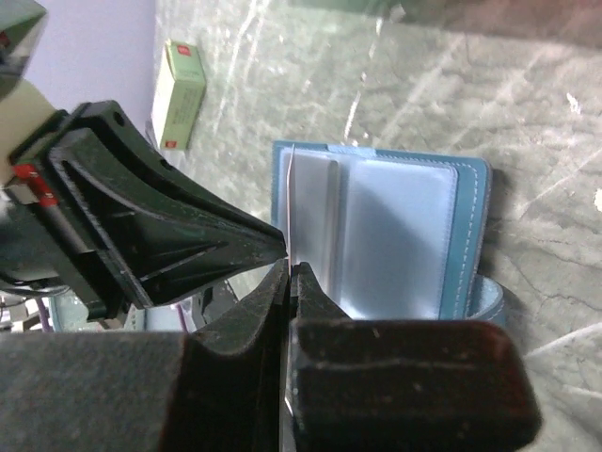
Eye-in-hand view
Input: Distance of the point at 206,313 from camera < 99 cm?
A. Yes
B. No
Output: A
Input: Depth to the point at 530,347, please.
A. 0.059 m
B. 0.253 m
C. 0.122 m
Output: C
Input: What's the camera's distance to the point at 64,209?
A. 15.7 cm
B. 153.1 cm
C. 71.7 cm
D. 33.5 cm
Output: A
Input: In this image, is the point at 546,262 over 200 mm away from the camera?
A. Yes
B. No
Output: B
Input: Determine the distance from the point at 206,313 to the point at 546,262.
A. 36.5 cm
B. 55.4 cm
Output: A
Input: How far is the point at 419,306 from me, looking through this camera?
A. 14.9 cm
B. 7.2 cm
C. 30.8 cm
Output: A
